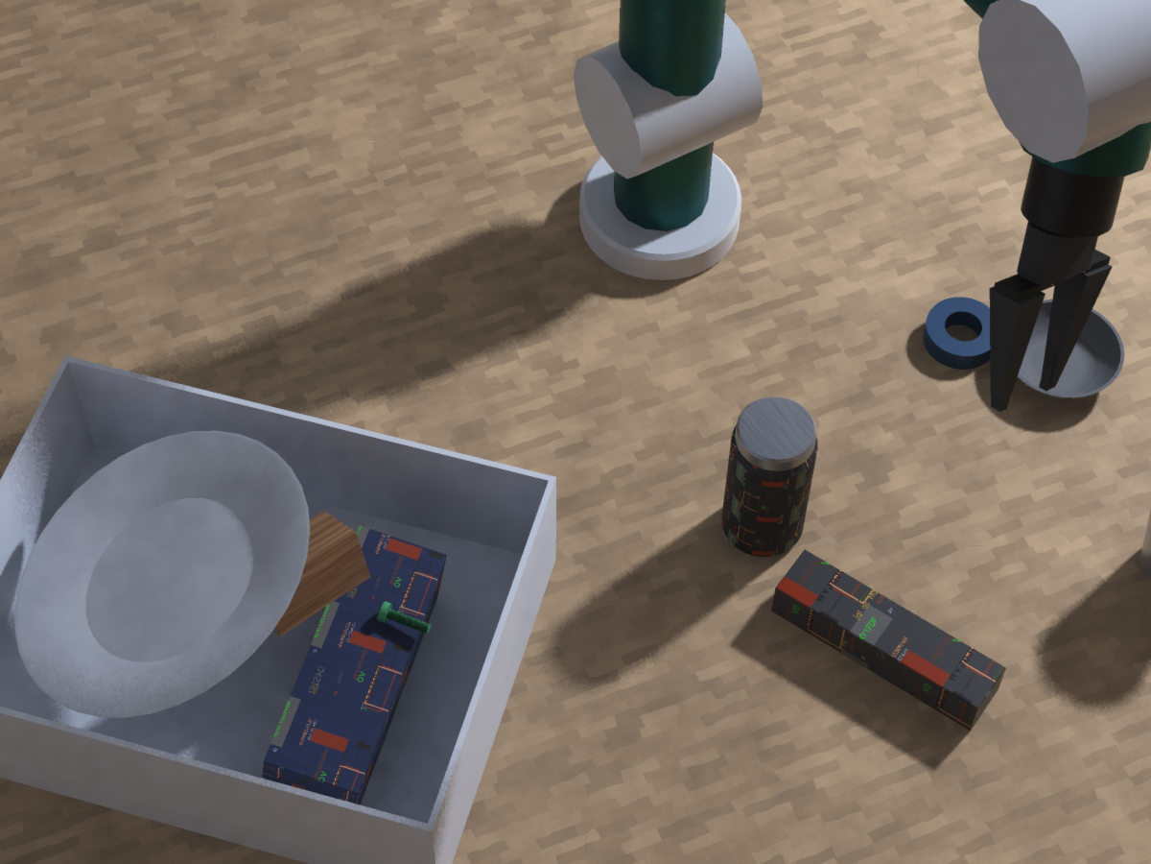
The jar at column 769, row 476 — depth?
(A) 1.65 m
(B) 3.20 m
(A) 1.65 m

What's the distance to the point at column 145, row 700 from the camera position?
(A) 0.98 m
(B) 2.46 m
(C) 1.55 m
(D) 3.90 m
(C) 1.55 m

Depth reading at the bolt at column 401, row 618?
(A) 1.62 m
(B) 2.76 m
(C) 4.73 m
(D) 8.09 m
(A) 1.62 m

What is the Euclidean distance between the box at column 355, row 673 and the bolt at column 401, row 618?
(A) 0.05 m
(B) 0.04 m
(A) 0.05 m

